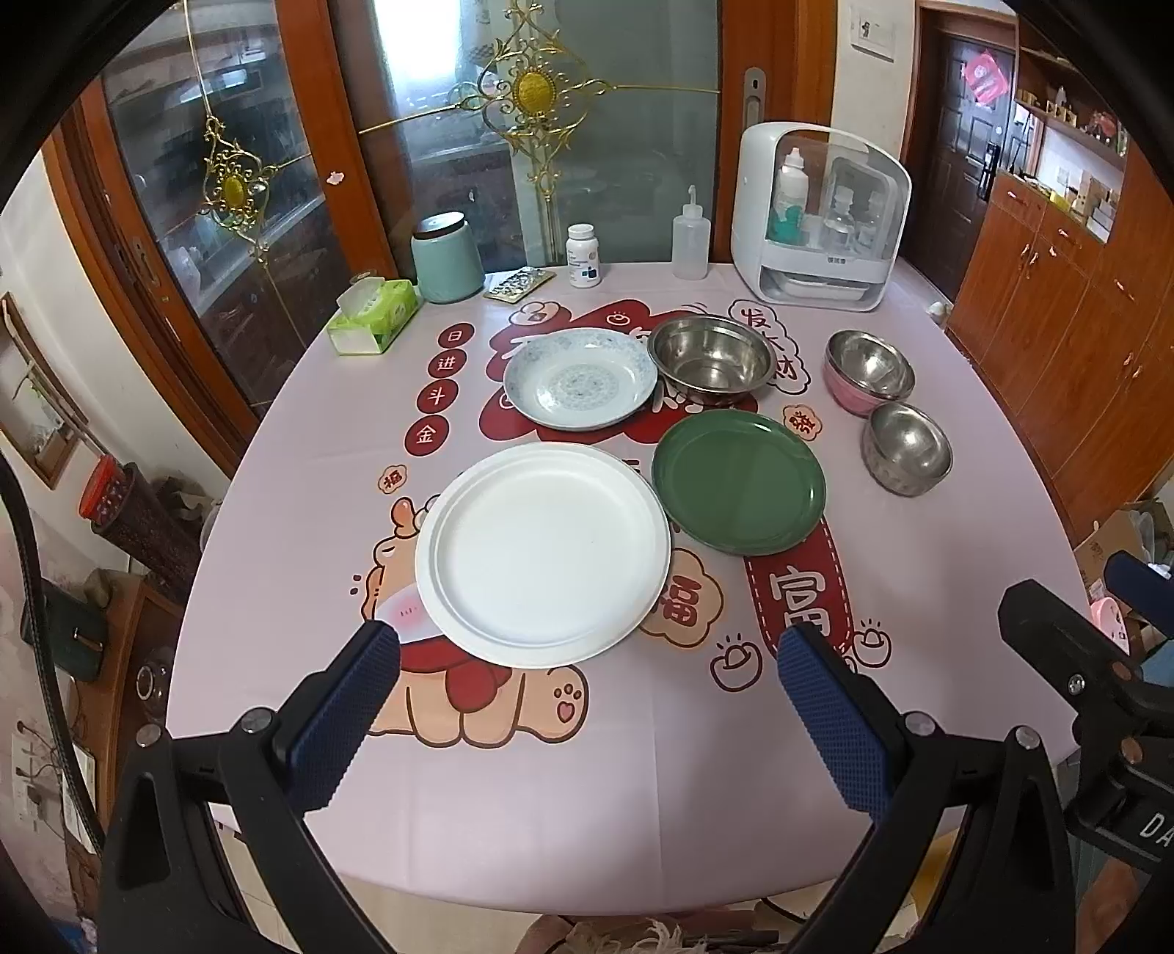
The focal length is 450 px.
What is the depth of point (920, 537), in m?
0.38
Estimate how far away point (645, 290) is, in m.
0.66
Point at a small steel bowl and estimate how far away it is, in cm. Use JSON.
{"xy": [906, 448], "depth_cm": 40.6}
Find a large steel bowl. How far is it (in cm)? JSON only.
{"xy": [709, 357], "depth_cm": 53.2}
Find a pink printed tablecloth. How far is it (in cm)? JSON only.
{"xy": [293, 470], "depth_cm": 49.3}
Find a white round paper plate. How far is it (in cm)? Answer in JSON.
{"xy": [543, 543], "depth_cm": 41.1}
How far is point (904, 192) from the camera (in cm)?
42.3
